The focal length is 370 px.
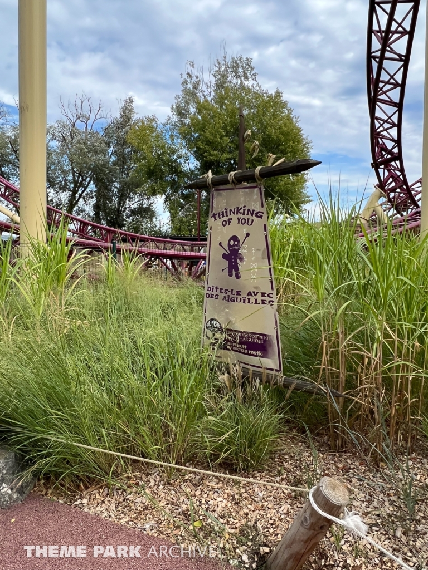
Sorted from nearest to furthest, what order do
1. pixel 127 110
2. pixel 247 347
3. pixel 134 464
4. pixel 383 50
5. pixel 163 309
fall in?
pixel 134 464 < pixel 247 347 < pixel 163 309 < pixel 383 50 < pixel 127 110

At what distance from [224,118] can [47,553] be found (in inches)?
730

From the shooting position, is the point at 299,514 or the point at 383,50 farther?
the point at 383,50

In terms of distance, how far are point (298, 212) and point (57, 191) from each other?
75.5ft

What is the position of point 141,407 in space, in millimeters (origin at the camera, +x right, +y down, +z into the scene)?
(-365, 618, 1885)

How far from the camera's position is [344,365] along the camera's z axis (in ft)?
6.40

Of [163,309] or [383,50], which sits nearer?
[163,309]

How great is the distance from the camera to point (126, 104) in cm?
2350

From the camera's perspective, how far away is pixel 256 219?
2.17 meters

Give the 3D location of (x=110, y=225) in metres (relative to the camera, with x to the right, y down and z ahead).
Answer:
(-6.54, -3.79, 23.61)

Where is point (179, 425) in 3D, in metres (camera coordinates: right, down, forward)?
(-0.17, 0.70, 1.84)

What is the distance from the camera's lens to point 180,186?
1969 cm

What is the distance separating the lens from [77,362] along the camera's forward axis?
200 cm

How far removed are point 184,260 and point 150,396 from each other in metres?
7.39

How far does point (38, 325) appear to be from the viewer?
2.48 m

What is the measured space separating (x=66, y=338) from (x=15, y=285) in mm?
1238

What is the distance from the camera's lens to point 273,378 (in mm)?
2084

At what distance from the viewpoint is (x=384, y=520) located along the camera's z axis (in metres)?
1.54

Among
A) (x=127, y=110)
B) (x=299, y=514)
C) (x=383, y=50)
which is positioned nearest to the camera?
(x=299, y=514)

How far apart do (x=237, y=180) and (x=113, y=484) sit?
1.75 m

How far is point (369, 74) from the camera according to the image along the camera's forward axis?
12898 millimetres

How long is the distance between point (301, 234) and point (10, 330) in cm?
236

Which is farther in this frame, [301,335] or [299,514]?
[301,335]
